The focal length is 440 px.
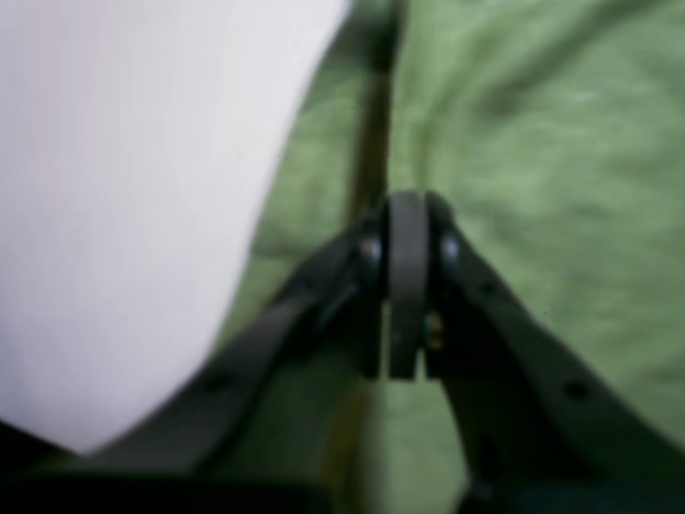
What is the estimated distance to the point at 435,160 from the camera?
0.136 m

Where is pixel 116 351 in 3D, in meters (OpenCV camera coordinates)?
(-0.072, 0.030, 0.153)

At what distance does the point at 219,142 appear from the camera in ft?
0.478

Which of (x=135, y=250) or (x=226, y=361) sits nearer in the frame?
(x=226, y=361)

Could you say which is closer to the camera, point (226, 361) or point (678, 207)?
point (226, 361)

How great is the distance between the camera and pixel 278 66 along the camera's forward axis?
0.468 ft

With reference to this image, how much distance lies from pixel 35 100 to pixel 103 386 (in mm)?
94

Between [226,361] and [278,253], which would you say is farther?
[278,253]

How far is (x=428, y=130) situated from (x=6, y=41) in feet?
0.451

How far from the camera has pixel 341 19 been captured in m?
0.140

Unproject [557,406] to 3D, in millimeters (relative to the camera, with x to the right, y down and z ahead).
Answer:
(29, 21, 58)

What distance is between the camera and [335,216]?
14.2 cm

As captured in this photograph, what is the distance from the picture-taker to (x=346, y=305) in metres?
0.088

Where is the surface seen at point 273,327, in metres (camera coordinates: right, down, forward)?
(-0.011, 0.012, 0.077)

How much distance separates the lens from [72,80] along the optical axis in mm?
150

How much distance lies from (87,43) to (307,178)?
82 millimetres

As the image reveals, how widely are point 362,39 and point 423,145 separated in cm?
3.9

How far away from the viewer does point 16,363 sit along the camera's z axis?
0.514 ft

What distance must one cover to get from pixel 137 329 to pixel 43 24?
0.332ft

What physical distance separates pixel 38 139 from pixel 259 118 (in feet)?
0.232

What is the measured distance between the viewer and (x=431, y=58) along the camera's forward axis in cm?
13.4
